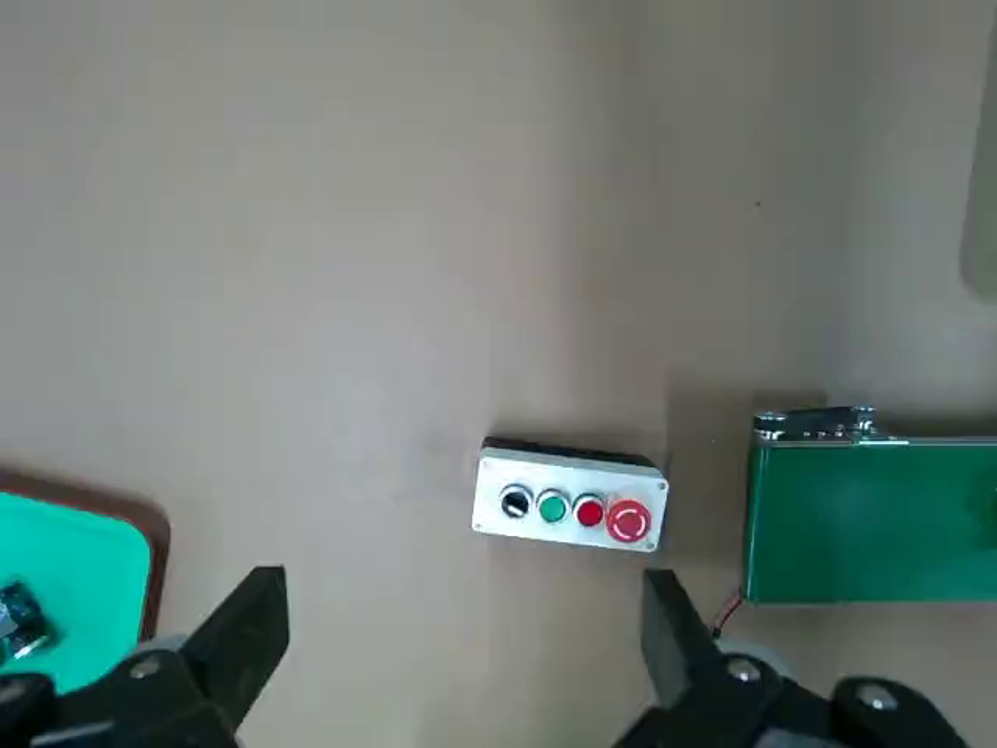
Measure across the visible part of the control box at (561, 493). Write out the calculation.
Actual span ≈ 16.9 cm
Edge pixels: (478, 483), (665, 507)
Span in pixels = sqrt((665 - 478)^2 + (507 - 483)^2) = 189 px
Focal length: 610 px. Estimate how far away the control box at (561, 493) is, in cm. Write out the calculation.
Distance = focal length * actual span / span in pixels = 610 * 16.9 / 189 = 54.5 cm
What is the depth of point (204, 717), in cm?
7.9
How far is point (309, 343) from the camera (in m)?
0.58
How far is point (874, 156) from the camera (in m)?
0.55
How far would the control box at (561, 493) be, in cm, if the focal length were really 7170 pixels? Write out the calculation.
Distance = focal length * actual span / span in pixels = 7170 * 16.9 / 189 = 641.1 cm
